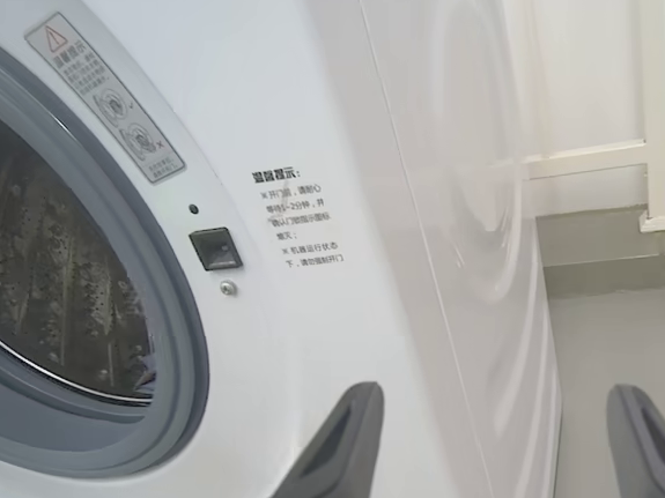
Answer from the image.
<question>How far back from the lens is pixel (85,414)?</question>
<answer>roughly 503mm</answer>
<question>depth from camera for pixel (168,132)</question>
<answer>roughly 287mm</answer>
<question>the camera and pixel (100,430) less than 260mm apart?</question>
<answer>no</answer>
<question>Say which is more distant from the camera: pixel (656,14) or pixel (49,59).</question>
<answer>pixel (656,14)</answer>
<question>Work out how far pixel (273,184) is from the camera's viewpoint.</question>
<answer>roughly 258mm</answer>
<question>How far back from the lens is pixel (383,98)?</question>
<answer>roughly 266mm</answer>
